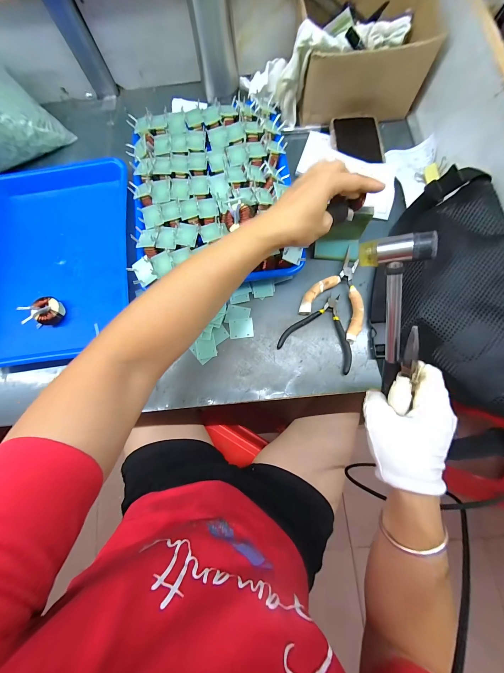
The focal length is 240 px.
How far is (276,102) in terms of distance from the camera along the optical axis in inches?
15.67

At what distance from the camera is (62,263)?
0.385 m

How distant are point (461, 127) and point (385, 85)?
131mm

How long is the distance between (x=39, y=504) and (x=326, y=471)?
47.8 centimetres

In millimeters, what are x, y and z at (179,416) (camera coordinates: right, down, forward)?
(-204, 224, 672)

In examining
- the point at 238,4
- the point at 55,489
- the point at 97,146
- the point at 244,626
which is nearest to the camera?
the point at 55,489

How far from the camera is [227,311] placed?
0.362 metres

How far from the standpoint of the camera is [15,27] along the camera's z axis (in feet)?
1.227

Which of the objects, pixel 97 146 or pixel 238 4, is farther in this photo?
pixel 97 146

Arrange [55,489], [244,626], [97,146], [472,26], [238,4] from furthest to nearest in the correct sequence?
[97,146], [238,4], [472,26], [244,626], [55,489]

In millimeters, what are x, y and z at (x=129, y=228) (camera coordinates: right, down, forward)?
(-194, -171, 380)

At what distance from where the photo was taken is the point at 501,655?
861mm

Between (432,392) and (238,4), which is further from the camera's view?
(238,4)

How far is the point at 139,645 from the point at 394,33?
2.509 feet

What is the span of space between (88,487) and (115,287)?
35.6cm

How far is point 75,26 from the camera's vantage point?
374 mm

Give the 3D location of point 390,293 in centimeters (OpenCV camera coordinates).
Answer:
(13.5, -4.2, 23.2)

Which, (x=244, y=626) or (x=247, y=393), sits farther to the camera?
(x=247, y=393)

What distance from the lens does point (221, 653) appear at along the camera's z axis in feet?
0.564

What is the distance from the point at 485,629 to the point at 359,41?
5.881 feet

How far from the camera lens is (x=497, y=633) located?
879mm

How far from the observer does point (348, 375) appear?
33.7 cm

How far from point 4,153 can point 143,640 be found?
2.163 feet
